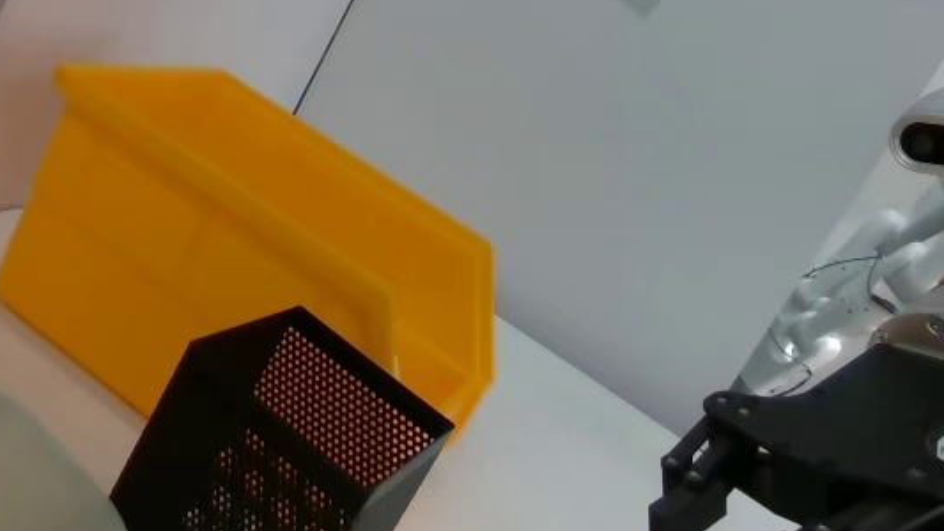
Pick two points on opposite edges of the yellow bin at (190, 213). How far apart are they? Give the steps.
Physical span ≈ 22.6 cm
Edges: (17, 233), (491, 257)
Span in the image = √((491 − 17)² + (257 − 233)²) = 475 px
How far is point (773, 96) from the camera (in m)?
0.78
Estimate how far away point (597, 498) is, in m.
0.62
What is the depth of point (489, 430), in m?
0.64
